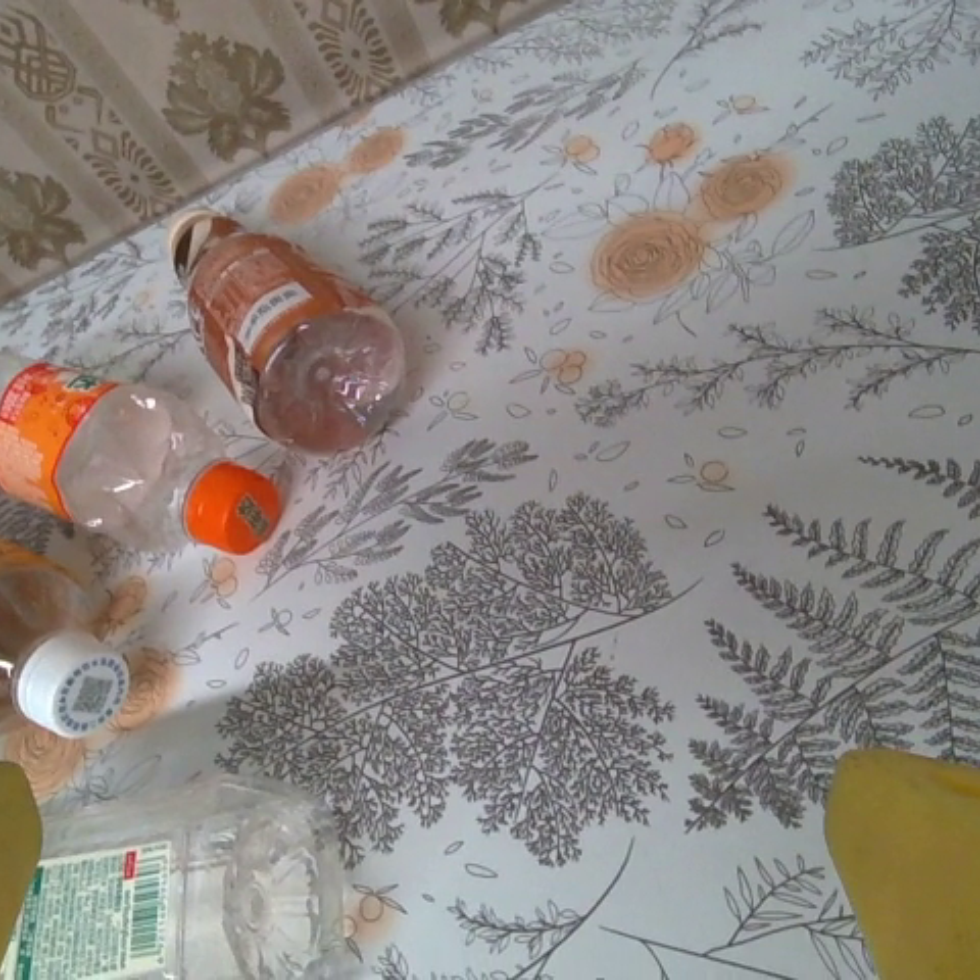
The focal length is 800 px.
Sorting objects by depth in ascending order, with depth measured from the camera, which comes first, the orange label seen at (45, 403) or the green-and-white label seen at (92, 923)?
the green-and-white label

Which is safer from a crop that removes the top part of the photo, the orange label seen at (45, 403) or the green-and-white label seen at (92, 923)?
the green-and-white label

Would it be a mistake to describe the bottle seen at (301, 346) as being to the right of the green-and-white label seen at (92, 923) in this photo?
no

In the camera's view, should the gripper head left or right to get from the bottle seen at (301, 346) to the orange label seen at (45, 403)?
left

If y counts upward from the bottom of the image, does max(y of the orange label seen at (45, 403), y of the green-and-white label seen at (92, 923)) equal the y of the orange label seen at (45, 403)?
yes

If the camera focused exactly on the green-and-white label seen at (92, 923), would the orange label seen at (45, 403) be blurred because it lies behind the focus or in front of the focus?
behind the focus

